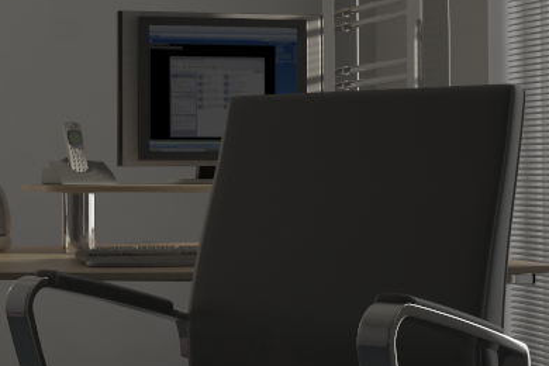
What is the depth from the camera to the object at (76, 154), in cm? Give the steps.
Edge pixels: (41, 179), (116, 180)
Actual size across the view: about 17.9 cm
Apparent size = sqrt((116 - 41)^2 + (180 - 179)^2) = 75 px
Focal length: about 1250 px
Depth = focal length * actual size / apparent size = 1250 * 17.9 / 75 = 298.3 cm
